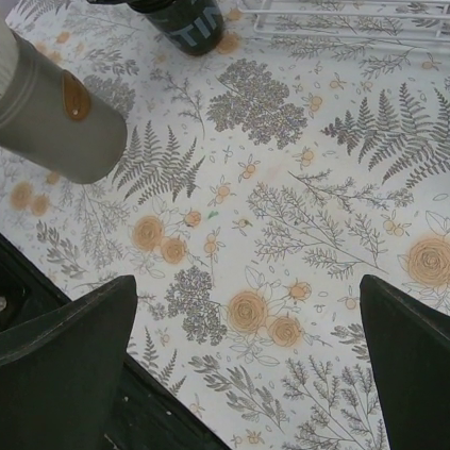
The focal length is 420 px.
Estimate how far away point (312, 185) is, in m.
0.41
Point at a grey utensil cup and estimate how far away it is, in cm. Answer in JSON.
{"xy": [48, 120], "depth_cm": 40.8}
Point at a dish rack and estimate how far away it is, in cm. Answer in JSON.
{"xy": [343, 15], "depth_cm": 43.8}
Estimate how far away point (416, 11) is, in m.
0.41
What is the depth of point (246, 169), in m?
0.44
